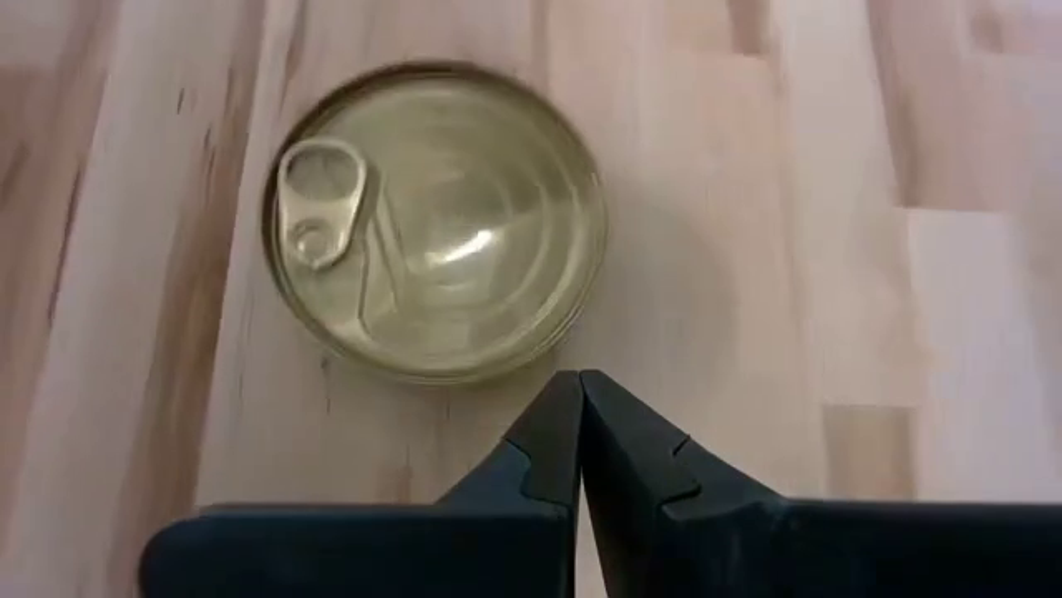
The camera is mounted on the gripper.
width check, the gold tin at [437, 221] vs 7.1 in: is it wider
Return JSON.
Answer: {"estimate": false}
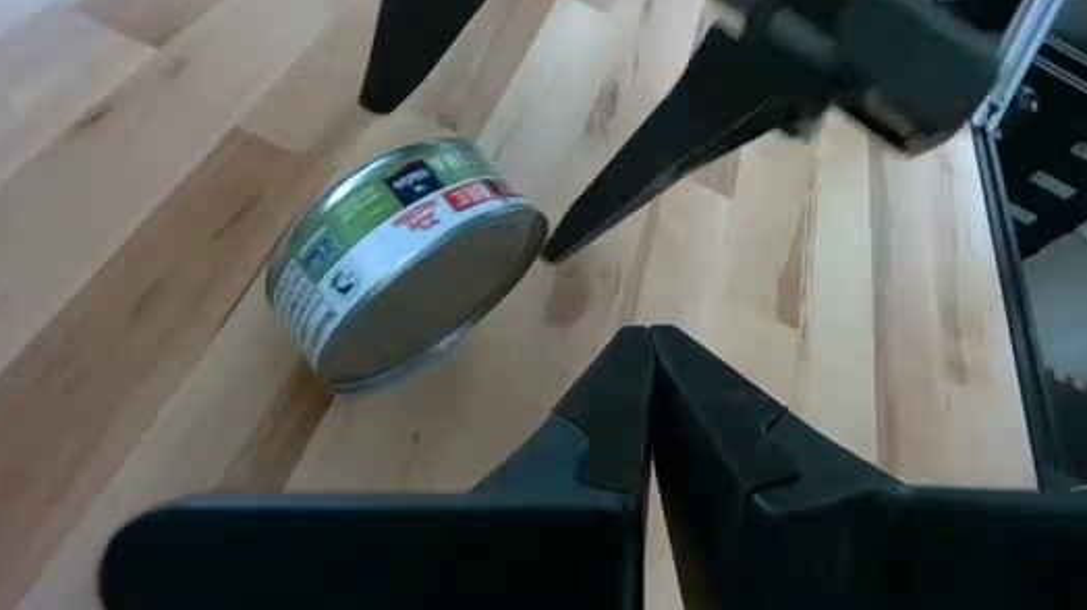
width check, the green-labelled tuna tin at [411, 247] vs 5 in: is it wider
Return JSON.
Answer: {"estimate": false}
